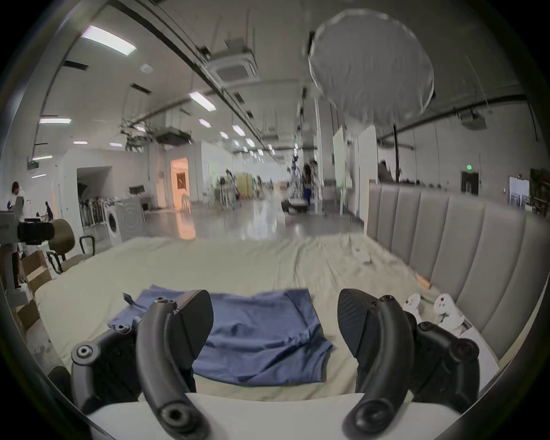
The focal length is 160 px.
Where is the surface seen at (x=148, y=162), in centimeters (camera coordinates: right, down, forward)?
(-595.9, -273.3, 583.6)

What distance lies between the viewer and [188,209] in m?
5.888

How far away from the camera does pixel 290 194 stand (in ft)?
14.174

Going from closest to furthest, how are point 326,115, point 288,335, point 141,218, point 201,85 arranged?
point 288,335 < point 141,218 < point 201,85 < point 326,115

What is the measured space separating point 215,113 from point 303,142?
4.343 metres

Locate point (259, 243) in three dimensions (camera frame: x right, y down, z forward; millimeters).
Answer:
(-101, 144, 1011)

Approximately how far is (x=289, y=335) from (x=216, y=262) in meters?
0.549

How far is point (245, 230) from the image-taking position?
309.7cm

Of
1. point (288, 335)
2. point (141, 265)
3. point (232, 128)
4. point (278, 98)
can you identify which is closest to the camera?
point (288, 335)

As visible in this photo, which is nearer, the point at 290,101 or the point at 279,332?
the point at 279,332

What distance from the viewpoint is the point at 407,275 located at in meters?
0.505

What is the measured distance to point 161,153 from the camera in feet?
20.284

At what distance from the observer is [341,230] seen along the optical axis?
2745 mm

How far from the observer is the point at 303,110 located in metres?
6.204

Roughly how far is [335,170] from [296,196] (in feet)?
4.424

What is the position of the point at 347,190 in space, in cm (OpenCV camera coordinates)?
(193.2, -78.4, 403.8)

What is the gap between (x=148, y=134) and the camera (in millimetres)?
5239

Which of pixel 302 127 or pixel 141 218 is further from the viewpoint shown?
pixel 302 127

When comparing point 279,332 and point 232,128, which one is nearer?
point 279,332

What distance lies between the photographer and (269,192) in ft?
24.286

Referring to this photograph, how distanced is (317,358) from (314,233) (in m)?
2.467

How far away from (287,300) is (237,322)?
159mm

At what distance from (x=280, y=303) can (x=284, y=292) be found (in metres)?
0.047
